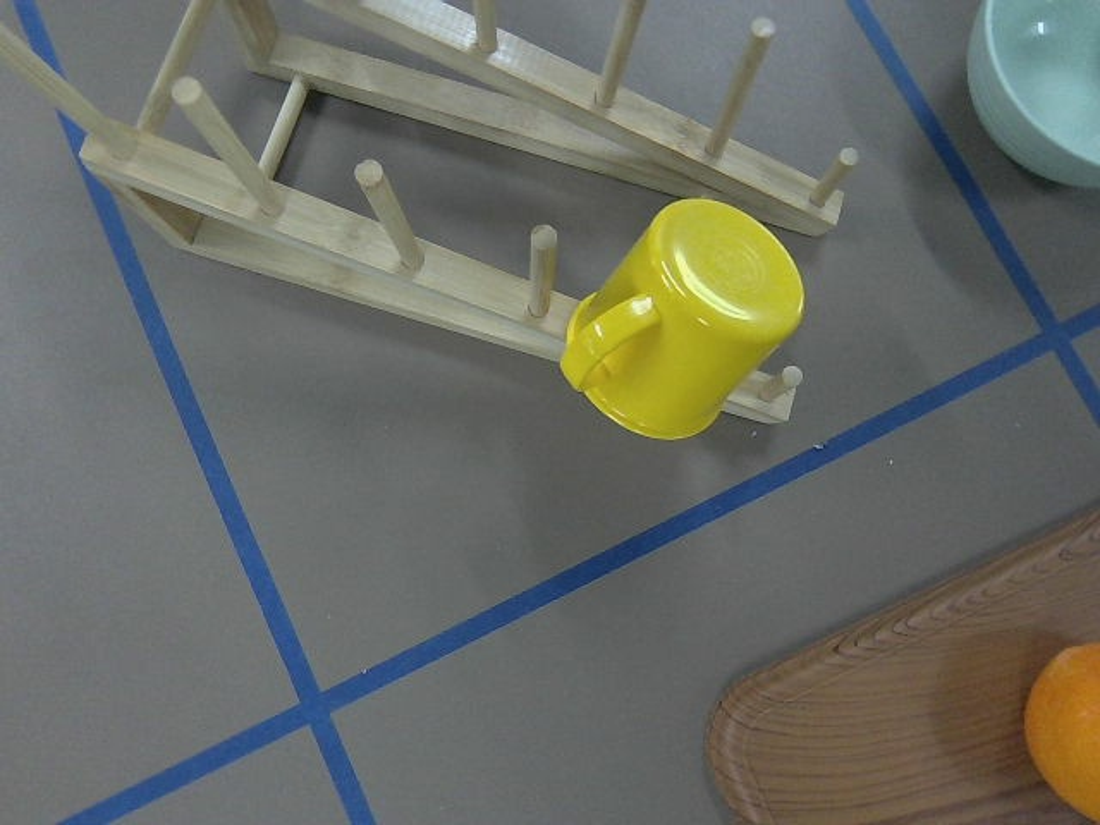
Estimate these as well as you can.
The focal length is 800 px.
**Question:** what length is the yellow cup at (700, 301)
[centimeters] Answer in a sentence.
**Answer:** At full length, the yellow cup at (700, 301) measures close to 9.4 centimeters.

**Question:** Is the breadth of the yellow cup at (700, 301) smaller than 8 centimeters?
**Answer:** yes

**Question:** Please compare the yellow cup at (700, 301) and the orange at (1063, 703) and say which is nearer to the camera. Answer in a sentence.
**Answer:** The nearer to the camera, of the yellow cup at (700, 301) and the orange at (1063, 703), is the yellow cup.

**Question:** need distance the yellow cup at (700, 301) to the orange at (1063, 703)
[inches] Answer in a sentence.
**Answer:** A string stretched from the yellow cup at (700, 301) to the orange at (1063, 703) would measure 8.9 inches.

